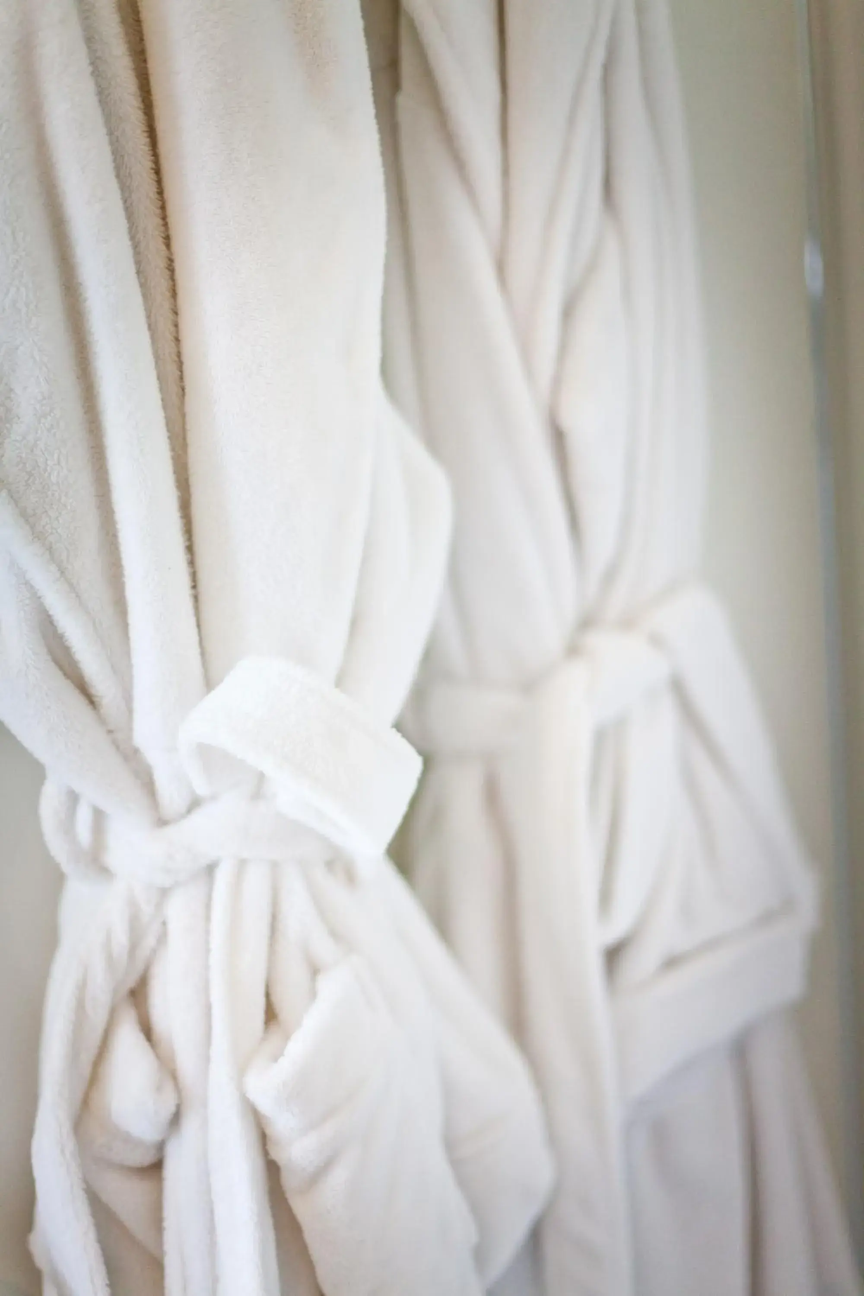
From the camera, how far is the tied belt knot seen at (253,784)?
~99.4 centimeters
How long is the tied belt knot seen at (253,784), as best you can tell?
~22.0 centimeters
